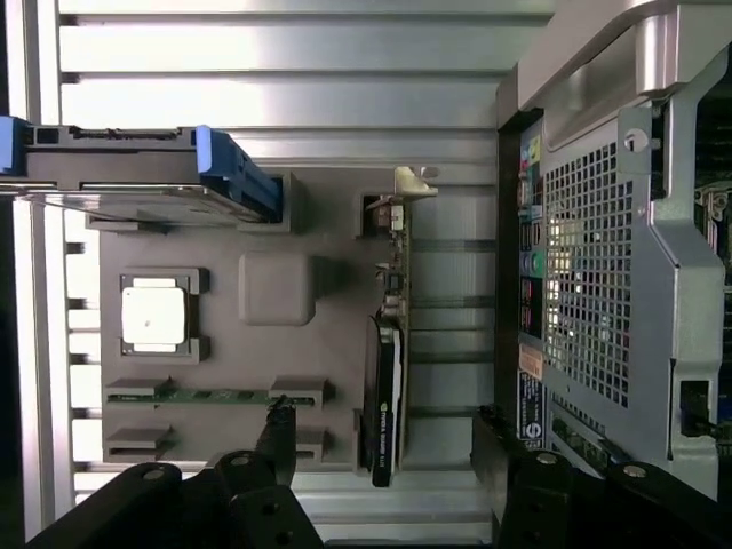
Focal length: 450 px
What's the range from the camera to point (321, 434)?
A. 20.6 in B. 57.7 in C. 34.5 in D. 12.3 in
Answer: D
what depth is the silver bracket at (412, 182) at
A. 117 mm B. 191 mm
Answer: B
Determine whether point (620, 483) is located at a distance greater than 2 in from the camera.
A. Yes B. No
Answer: A
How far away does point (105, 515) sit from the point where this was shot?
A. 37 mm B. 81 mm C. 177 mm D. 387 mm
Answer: B
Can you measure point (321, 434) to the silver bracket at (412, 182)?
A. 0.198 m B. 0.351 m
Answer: A
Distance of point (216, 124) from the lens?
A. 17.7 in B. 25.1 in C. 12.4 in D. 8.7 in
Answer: C
